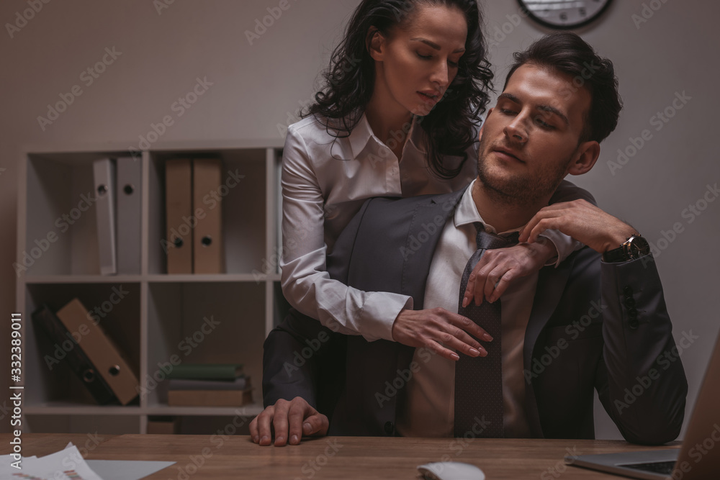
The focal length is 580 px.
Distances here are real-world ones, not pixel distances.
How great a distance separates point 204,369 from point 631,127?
1.92 m

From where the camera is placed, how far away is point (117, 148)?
2156 millimetres

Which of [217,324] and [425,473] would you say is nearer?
[425,473]

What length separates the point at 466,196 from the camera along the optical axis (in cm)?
149

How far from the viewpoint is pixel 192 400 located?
2.12 meters

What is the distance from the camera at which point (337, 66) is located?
179 centimetres

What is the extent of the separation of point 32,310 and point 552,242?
1924 mm

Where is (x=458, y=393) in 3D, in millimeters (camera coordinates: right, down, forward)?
(215, 336, 1263)

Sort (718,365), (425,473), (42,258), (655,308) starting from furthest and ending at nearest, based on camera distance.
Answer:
1. (42,258)
2. (655,308)
3. (425,473)
4. (718,365)

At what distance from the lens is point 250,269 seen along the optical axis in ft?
7.98

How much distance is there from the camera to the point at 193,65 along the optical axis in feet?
8.09

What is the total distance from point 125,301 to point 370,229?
4.74 ft

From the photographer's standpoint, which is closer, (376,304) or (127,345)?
(376,304)

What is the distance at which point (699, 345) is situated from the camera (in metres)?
2.25

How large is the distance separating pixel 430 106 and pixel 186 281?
118 centimetres

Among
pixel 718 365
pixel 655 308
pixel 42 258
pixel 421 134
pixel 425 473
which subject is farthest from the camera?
pixel 42 258

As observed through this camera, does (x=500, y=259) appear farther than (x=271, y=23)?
No

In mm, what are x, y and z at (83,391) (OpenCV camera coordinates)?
(-1144, 630, 2389)

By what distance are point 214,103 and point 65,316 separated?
3.39ft

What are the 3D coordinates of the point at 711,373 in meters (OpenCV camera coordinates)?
(0.41, 0.15, 0.67)

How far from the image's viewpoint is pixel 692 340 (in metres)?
2.26

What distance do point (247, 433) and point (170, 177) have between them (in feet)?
3.60

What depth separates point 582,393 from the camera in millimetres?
1298
